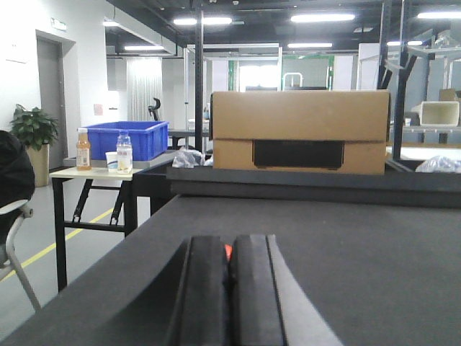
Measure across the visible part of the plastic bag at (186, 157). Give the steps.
True size ≈ 12.9 cm
Edges: (175, 157), (204, 157)
Size in pixels = 204 - 175 = 29 px
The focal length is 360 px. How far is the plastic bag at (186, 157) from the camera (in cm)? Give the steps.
Distance = focal length * true size / size in pixels = 360 * 12.9 / 29 = 160.1 cm
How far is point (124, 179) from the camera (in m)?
1.43
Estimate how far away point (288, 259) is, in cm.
58.8
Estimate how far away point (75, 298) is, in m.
0.48
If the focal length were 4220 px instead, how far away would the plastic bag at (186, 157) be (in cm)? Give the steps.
Distance = focal length * true size / size in pixels = 4220 * 12.9 / 29 = 1877.2 cm
